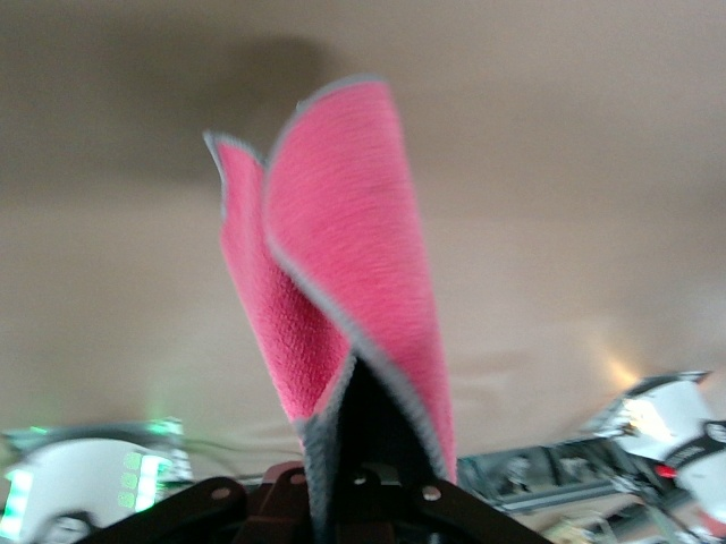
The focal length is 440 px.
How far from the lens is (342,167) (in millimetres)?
168

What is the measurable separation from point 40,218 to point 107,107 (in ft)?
0.383

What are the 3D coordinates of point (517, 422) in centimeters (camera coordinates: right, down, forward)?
(29.7, 28.6, 86.1)

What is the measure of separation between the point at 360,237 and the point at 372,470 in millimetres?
77

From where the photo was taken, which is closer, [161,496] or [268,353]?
[268,353]

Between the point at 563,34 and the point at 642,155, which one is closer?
the point at 563,34

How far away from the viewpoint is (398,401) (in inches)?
5.45

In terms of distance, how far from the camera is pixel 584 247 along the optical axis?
1.682 ft

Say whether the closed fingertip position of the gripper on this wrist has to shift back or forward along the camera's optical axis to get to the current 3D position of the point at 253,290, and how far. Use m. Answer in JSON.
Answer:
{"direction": "forward", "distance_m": 0.021}

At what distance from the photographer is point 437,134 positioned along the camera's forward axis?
36.5 cm

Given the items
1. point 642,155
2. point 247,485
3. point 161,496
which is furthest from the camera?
point 247,485

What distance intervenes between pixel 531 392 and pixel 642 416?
318mm

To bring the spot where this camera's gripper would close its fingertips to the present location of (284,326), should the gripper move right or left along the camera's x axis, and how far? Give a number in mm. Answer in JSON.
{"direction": "left", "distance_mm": 22}

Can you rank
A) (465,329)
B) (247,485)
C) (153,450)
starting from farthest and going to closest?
(247,485), (153,450), (465,329)

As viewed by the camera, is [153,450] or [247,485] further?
[247,485]

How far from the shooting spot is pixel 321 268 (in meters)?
0.155

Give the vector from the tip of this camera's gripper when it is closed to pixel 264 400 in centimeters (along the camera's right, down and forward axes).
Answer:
(-13.0, 10.9, 44.3)

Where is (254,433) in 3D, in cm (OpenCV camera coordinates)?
(-17.1, 23.9, 66.9)

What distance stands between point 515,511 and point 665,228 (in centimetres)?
127.3

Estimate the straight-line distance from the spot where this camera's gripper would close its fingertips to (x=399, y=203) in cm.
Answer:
9.3

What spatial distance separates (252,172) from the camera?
0.296m

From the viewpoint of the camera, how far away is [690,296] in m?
0.648

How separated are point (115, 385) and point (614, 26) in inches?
23.97

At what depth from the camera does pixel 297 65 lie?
0.994 feet

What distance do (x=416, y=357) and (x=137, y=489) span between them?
1.960ft

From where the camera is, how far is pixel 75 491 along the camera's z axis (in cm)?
53.3

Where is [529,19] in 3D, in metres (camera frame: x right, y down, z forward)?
(0.117, -0.185, 0.313)
